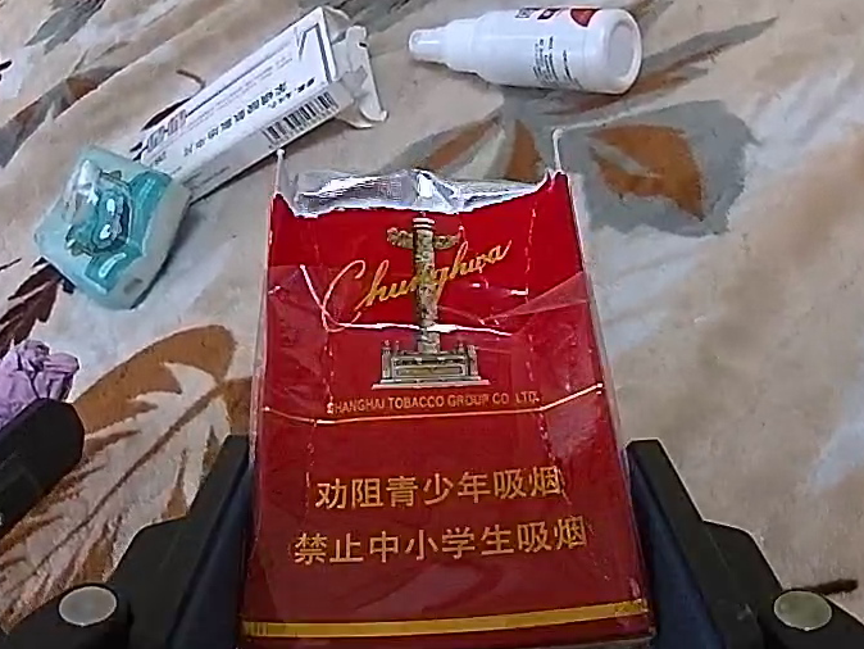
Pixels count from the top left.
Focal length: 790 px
(1) For this image, determine the depth of the red pack.
Solution: Approx. 3.9 inches
(2) Tell me if the white tube seen at x=513, y=45 would slide into a 2 inches opening without touching the sides.
Solution: Yep
